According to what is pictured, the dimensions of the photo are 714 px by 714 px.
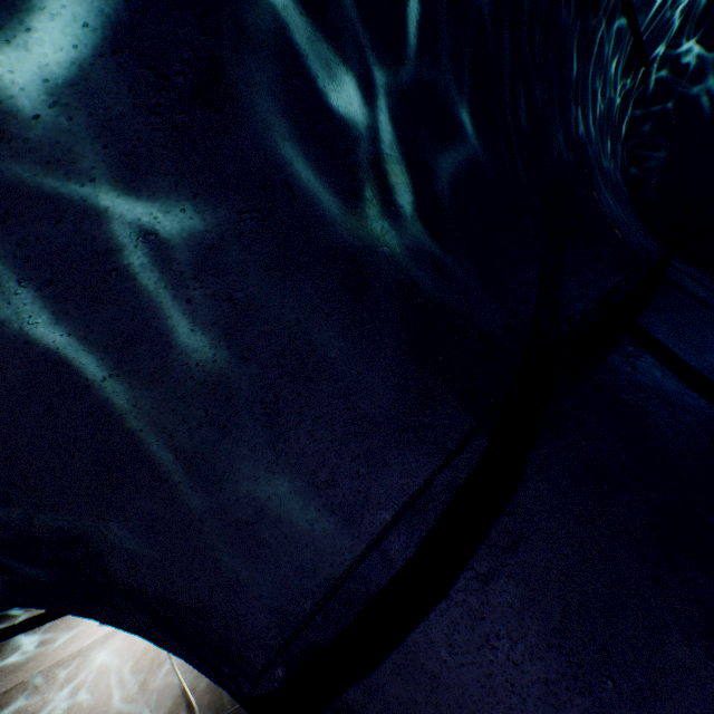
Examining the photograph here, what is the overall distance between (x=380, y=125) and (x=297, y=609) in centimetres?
162

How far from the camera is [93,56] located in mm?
883

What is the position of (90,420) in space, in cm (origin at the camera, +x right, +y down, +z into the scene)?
(-76, 18, 102)

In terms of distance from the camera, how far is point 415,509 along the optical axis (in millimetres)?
1045

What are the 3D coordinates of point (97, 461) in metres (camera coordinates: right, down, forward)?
(-0.76, 0.31, 1.05)

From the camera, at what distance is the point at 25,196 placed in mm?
876

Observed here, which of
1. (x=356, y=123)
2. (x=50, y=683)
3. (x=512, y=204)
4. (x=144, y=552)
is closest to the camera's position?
(x=144, y=552)

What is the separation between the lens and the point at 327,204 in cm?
116

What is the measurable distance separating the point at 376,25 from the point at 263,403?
1417mm

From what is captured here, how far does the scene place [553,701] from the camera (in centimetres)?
88

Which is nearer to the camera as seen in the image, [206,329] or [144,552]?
[206,329]

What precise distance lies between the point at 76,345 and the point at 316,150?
0.92m

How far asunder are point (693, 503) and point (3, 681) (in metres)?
4.83

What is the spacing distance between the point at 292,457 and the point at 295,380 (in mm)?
229

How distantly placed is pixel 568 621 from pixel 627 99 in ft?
21.8

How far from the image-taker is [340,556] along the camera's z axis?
41.2 inches

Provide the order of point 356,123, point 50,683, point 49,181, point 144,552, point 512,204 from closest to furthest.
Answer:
point 49,181
point 144,552
point 356,123
point 512,204
point 50,683

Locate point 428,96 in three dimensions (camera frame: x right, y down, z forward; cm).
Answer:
(30, -109, 149)

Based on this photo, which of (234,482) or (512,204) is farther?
(512,204)

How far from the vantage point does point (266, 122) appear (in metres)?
1.08

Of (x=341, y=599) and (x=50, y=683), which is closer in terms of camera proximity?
(x=341, y=599)

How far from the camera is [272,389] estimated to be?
1070 millimetres

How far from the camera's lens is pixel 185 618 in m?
1.19
